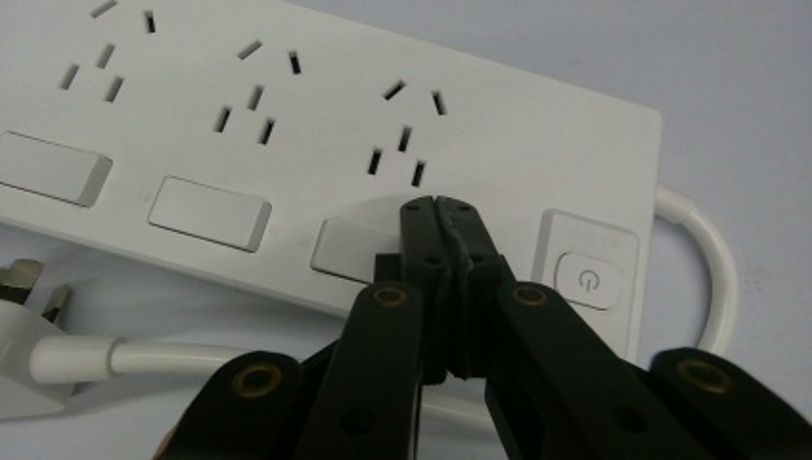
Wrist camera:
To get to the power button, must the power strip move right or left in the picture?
Right
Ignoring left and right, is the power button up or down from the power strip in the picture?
Down
